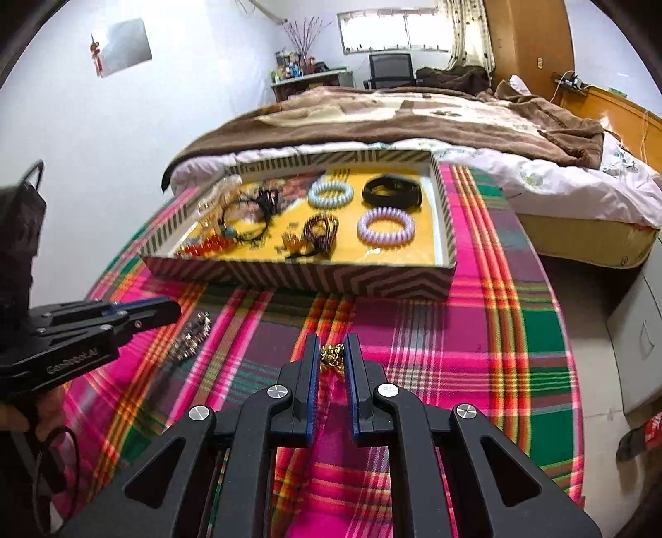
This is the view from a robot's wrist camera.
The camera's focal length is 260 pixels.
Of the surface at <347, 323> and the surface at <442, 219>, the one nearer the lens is the surface at <347, 323>.
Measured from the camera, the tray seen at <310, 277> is 7.3 inches away.
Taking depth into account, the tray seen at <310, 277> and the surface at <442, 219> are 5.1 inches apart.
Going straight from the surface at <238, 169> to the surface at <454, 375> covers 16.5 inches.
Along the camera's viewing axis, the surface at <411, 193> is 9.5 inches out.
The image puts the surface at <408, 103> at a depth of 37.7 inches.
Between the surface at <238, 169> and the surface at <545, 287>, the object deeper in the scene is the surface at <238, 169>.
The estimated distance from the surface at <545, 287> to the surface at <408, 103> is 46.1 inches.
